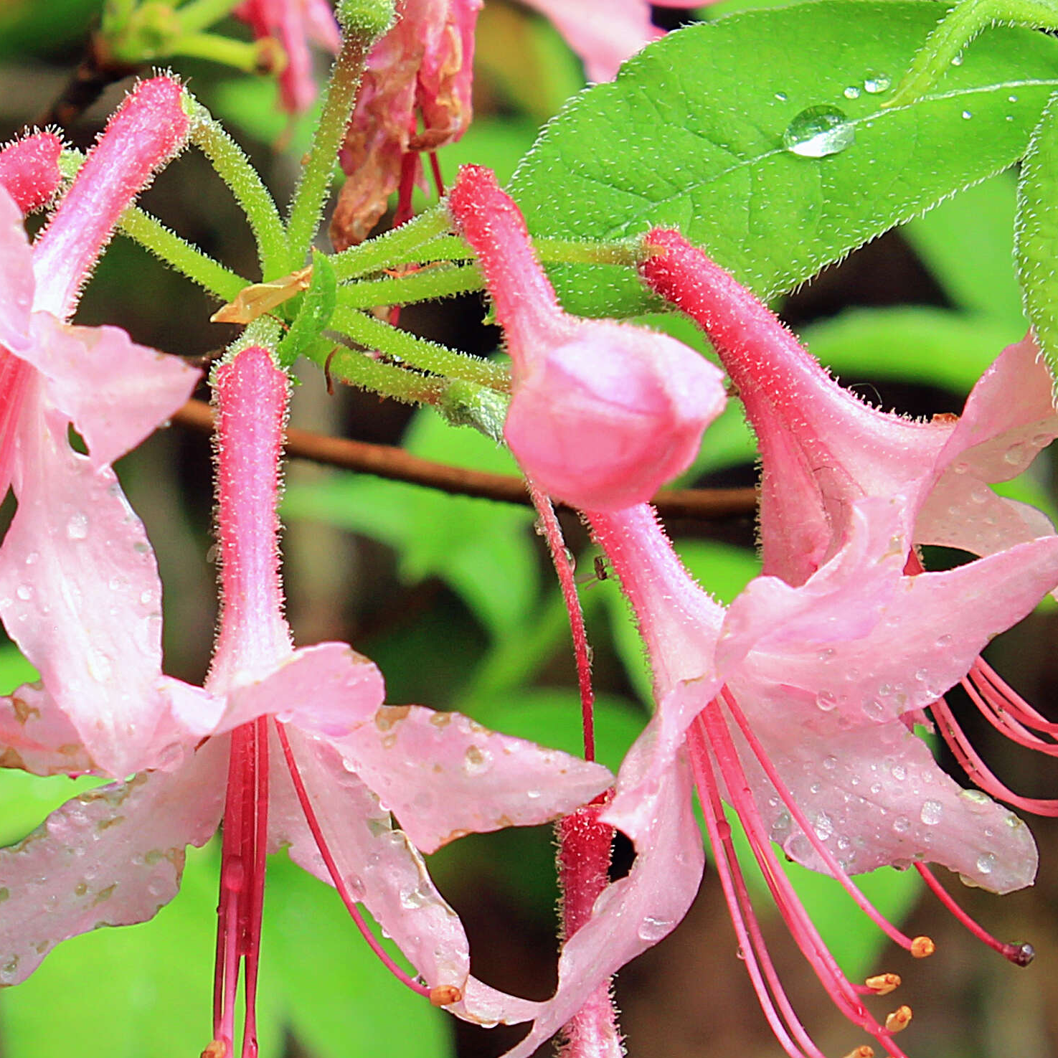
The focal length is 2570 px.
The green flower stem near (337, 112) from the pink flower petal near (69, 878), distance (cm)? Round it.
Around 6 cm, point to point.

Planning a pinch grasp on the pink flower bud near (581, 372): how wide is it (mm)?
I'd estimate 11 mm.

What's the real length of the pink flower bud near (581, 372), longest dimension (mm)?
Estimated 23 mm.

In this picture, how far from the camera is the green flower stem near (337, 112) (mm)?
Roughly 189 mm from the viewpoint.

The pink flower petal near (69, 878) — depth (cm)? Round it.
Approximately 18 cm.

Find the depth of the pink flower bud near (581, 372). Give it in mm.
Approximately 165 mm.

